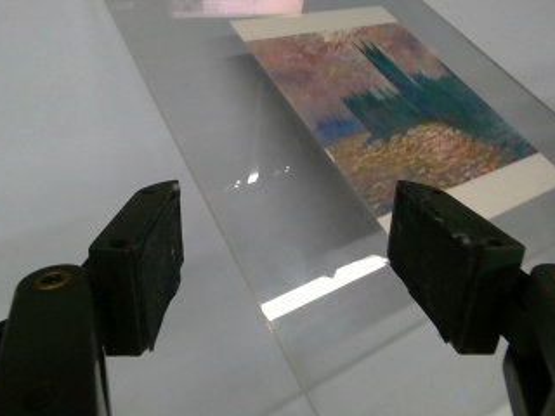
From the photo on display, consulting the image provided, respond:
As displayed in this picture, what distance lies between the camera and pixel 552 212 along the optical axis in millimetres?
295

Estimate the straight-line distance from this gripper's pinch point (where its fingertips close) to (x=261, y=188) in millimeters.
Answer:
113

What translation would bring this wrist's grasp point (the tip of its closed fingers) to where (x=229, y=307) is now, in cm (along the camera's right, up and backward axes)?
(-2.9, -4.8, -7.7)

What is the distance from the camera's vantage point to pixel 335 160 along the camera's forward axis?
188 millimetres

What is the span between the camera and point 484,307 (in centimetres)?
7.7

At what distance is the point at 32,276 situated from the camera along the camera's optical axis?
6.8cm

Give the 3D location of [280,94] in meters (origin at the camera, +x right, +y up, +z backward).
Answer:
(0.001, 0.063, -0.210)

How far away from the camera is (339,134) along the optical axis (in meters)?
0.199

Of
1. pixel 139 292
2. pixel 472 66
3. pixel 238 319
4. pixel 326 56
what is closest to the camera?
pixel 139 292

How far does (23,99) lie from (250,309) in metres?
0.169

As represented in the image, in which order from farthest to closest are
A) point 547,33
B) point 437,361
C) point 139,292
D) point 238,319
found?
point 547,33
point 437,361
point 238,319
point 139,292

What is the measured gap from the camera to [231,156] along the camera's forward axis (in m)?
0.226

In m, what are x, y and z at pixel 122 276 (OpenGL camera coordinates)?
(-0.029, -0.013, -0.070)

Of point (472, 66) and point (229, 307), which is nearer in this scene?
point (229, 307)

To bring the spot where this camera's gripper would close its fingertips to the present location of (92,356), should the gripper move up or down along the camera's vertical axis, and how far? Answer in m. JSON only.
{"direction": "down", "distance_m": 0.019}

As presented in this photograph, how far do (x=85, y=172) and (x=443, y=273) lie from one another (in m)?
0.180

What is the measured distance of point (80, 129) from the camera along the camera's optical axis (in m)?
0.203

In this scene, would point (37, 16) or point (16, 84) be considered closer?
point (16, 84)

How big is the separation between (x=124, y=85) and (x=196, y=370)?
167 millimetres

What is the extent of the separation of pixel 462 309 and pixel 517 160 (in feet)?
0.654

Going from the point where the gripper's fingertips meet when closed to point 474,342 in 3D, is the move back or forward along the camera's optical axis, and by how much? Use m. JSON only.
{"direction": "back", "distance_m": 0.032}

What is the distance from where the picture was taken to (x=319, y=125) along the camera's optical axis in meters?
0.199

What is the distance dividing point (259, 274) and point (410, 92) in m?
0.145

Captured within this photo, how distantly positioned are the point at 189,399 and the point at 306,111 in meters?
0.153

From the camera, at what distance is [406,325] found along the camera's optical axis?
21.6 centimetres

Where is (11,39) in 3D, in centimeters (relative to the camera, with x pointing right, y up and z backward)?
(-15.6, 9.9, -21.3)

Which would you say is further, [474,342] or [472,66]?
[472,66]
